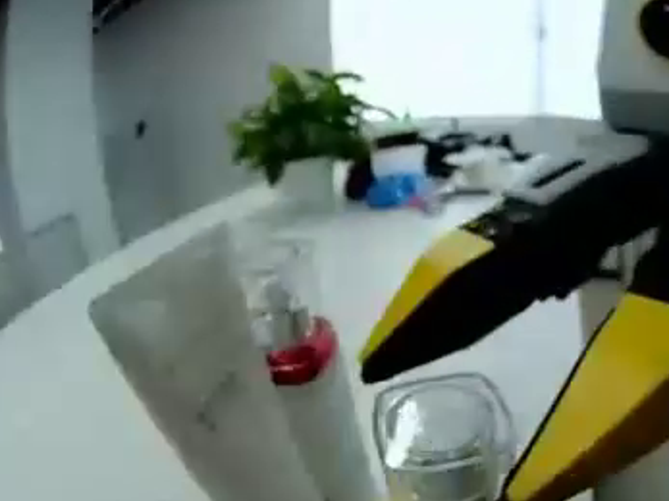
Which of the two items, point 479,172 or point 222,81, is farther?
point 222,81

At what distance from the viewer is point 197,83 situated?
102.35 inches

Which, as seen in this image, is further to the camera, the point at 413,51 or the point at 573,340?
the point at 413,51

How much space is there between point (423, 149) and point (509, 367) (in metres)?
0.644

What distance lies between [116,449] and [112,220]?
3.215 meters

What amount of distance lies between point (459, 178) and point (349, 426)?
922 mm

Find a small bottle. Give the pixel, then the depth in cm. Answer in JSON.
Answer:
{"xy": [442, 471], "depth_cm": 6.5}

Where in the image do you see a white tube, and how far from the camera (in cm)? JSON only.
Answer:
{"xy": [199, 378], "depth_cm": 11.4}

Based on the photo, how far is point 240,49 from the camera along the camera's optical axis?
2430mm

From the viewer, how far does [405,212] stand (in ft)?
2.748

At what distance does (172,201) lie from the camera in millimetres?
2963

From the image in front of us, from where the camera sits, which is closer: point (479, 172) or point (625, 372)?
point (625, 372)

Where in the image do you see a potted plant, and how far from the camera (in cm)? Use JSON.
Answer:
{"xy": [301, 118], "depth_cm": 92.8}

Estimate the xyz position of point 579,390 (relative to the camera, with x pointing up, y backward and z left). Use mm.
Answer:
(-23, -56, -40)

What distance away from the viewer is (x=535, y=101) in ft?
6.367

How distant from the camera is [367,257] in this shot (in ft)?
2.043

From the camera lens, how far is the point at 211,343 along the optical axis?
0.400ft

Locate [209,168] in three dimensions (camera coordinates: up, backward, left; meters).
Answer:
(0.593, -2.770, 0.898)

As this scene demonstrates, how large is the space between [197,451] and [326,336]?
0.079 meters

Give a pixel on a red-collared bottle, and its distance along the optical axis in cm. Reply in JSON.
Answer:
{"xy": [290, 330], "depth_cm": 16.2}

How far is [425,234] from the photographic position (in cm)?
69.2
